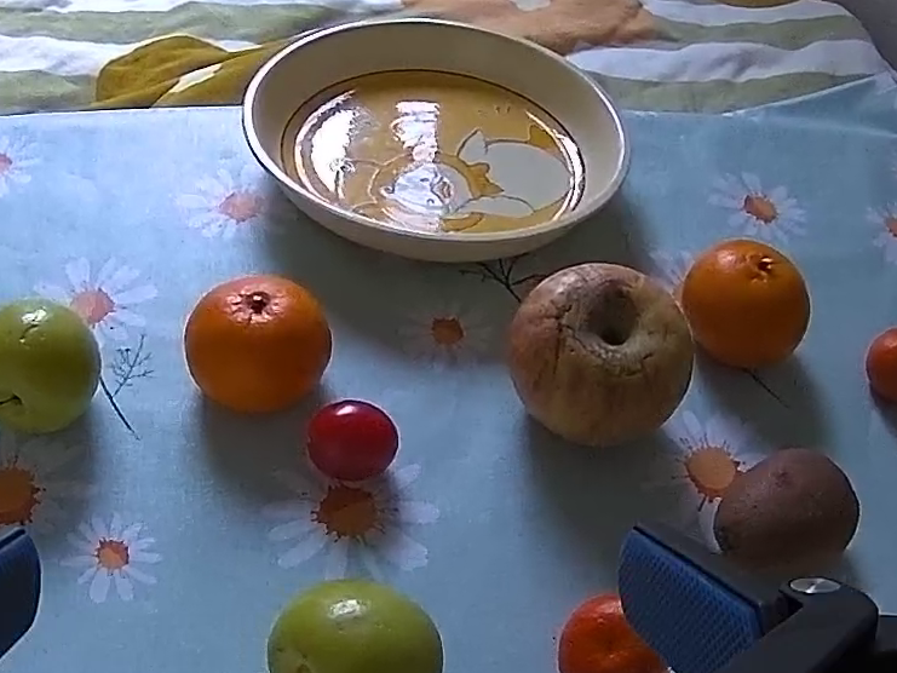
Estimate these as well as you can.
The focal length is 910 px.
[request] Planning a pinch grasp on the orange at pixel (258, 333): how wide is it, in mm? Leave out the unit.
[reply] 56
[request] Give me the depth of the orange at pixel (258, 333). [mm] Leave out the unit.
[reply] 339
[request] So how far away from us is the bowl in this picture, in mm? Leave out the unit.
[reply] 481
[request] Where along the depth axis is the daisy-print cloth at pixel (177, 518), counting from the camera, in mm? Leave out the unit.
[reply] 330
